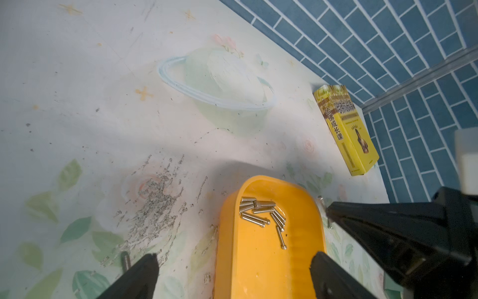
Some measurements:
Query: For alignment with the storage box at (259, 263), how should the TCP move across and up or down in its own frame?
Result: 3.9 centimeters right, 15.9 centimeters down.
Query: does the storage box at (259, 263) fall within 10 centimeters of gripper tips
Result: No.
